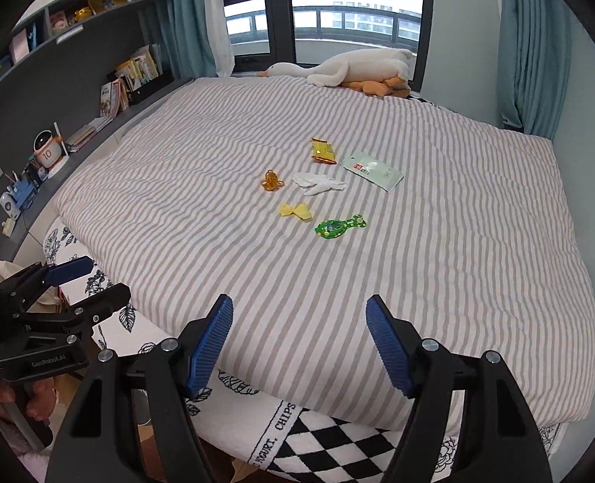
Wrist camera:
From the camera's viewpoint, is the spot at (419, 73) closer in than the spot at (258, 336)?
no
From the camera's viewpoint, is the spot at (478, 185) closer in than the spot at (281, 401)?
no
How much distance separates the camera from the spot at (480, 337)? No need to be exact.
0.29 m
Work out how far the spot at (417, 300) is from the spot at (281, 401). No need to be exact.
0.27 m
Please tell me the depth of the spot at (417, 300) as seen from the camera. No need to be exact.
0.34 m
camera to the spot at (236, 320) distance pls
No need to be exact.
0.34 m
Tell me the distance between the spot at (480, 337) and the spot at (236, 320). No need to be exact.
0.41 m
